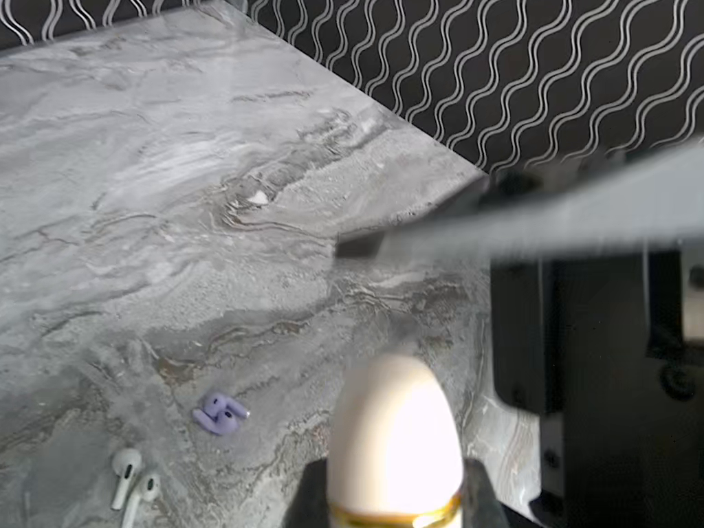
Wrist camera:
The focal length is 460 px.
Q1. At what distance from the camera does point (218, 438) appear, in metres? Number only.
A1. 0.357

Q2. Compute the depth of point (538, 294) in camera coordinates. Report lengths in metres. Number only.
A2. 0.135

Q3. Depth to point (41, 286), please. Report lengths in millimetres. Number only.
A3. 390

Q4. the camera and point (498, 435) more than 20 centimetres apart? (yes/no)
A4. Yes.

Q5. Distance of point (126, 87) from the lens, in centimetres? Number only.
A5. 55.5

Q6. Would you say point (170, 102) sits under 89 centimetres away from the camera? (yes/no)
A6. Yes.

